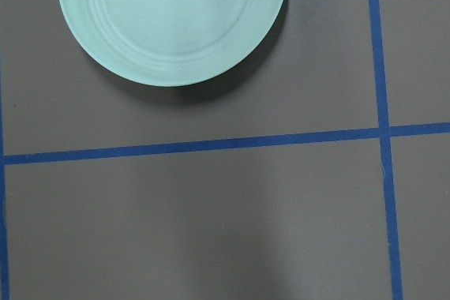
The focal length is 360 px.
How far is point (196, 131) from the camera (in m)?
0.380
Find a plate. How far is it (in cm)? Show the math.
Location: (167, 18)
Endpoints: (65, 18), (275, 18)
Apparent span = 275 − 65 = 210 px
True span ≈ 20.9 cm
Depth = focal length × true span / apparent span = 360 × 20.9 / 210 = 35.8 cm
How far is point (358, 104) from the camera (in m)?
0.368
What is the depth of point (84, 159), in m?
0.388
